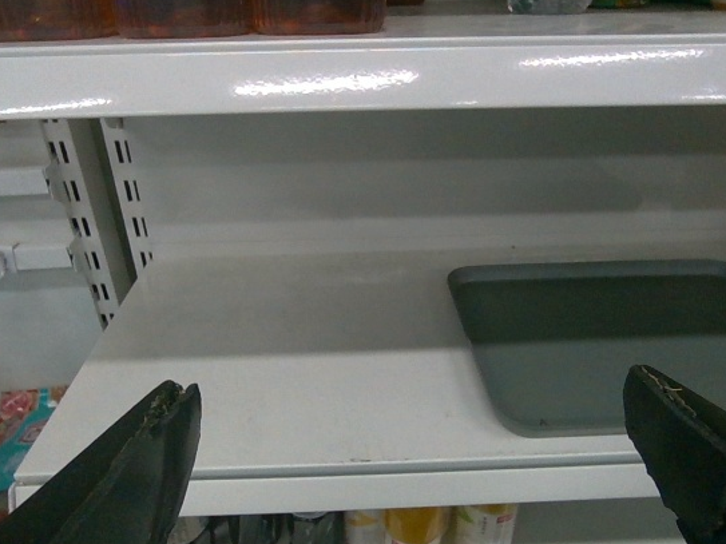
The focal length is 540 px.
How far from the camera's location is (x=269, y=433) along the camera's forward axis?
1.414 feet

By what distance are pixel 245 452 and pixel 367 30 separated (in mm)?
314

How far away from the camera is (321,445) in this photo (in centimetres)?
41.9

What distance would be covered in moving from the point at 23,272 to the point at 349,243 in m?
0.412

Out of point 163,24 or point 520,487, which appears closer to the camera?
point 163,24

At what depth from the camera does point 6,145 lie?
0.585 meters

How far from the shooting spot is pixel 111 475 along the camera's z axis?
7.3 centimetres

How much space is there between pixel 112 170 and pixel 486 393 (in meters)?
0.481

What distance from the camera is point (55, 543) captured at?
0.206ft

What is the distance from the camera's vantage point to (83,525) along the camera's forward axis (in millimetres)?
67

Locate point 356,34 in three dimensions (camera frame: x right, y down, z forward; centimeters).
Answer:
(-0.3, -12.2, 27.3)

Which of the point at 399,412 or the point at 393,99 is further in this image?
the point at 399,412

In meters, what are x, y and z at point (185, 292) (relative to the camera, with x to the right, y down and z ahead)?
(-0.205, 0.023, 0.620)

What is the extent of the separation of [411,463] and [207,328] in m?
0.269

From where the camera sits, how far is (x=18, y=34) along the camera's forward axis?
0.261 m

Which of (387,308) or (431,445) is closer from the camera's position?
(431,445)

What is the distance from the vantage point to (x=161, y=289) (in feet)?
2.041

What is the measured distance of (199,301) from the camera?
604mm

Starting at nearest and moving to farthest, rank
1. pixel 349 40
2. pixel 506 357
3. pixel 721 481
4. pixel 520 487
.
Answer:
pixel 721 481 → pixel 349 40 → pixel 520 487 → pixel 506 357

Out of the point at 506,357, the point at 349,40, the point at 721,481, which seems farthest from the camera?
the point at 506,357

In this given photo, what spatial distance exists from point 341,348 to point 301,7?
13.18 inches

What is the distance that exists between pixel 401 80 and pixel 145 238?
1.666 ft

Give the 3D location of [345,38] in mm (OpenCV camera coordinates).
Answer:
(-8, -113, 257)
